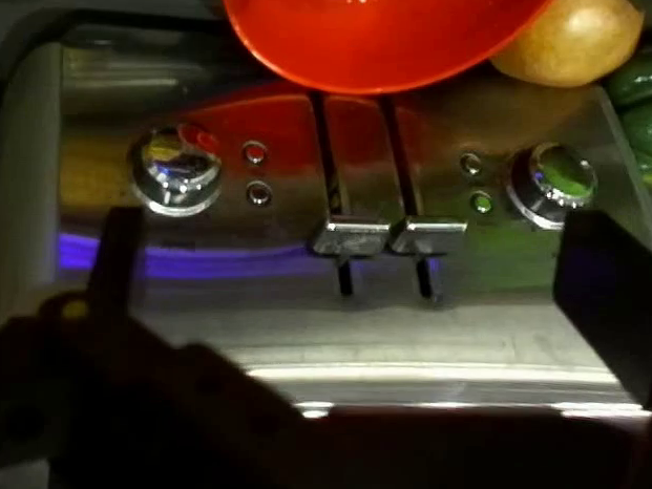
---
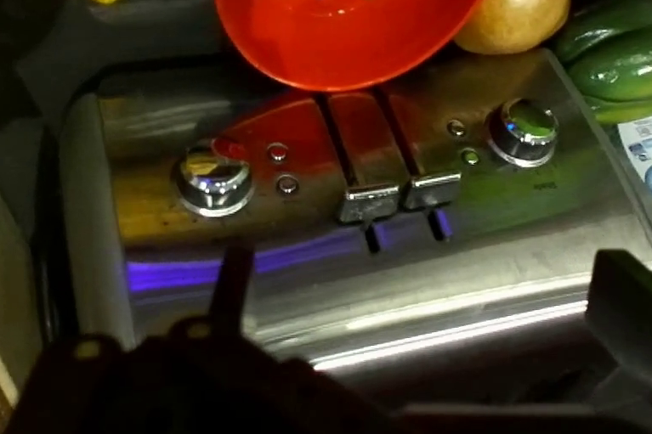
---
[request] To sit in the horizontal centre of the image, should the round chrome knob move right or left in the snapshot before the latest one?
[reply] Right
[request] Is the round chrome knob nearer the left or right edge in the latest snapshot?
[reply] Right
